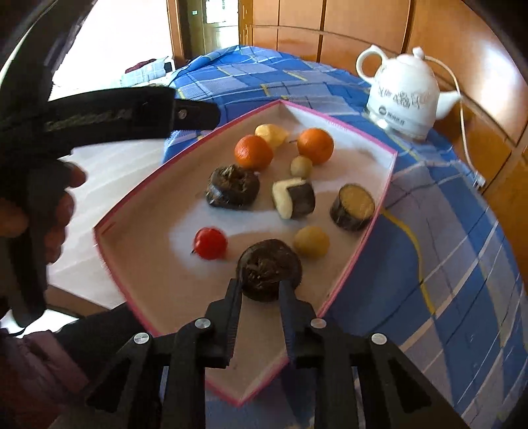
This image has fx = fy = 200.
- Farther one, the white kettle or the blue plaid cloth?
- the white kettle
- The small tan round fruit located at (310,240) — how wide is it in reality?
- 1.1 inches
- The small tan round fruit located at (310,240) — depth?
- 5.6 inches
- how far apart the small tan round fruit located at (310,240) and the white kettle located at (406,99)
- 13.0 inches
